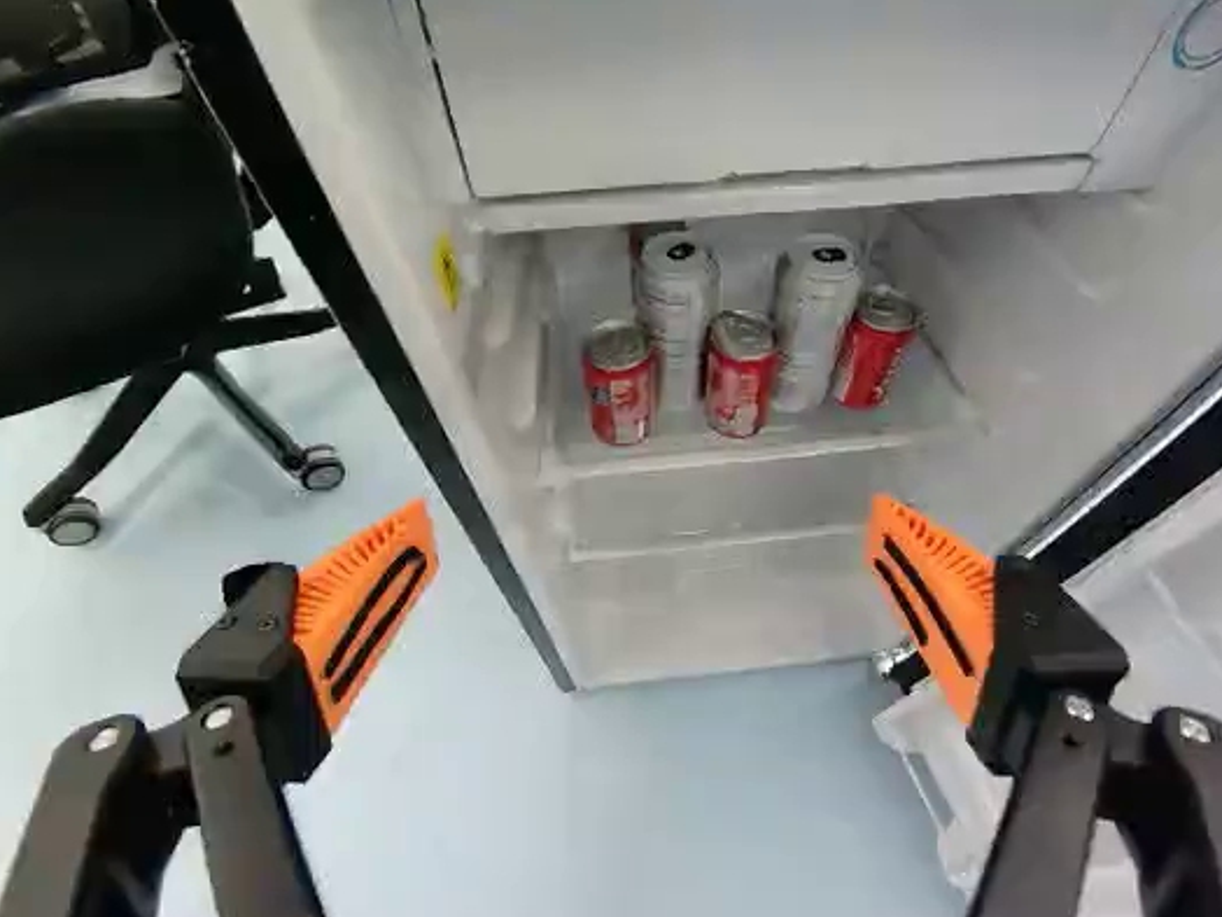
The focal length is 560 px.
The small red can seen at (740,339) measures 5.1 cm across.
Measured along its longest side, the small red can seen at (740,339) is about 10.5 cm.
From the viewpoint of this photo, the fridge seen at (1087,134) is 28.7 cm away.
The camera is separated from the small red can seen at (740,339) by 43.1 cm.
